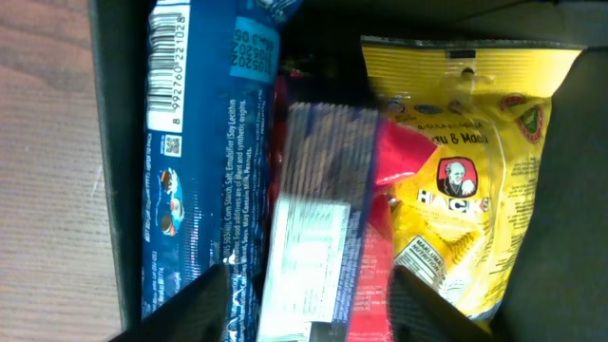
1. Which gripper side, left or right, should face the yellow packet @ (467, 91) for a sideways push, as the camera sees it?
right
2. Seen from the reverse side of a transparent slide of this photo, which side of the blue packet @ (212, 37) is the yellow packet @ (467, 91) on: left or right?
left
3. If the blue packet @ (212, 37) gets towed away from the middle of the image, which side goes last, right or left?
right
